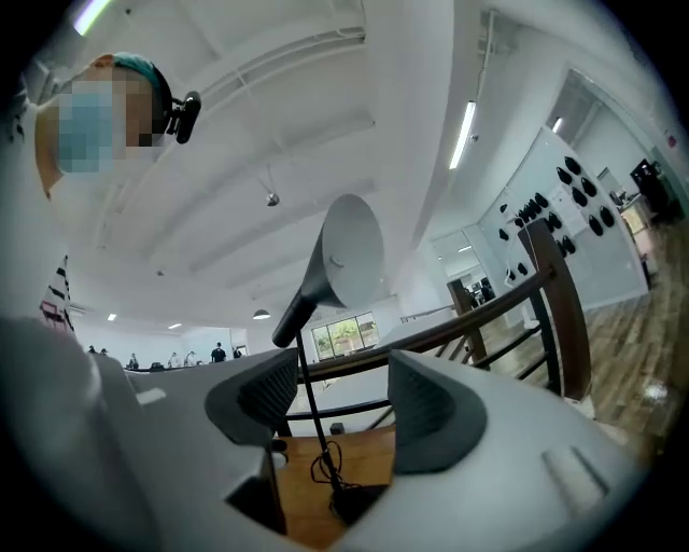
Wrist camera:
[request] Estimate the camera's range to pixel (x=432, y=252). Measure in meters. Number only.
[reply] 3.198
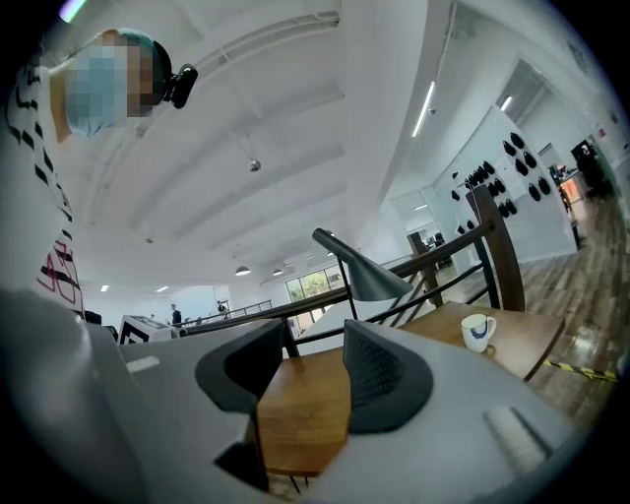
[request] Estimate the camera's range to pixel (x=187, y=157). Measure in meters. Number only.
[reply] 1.947
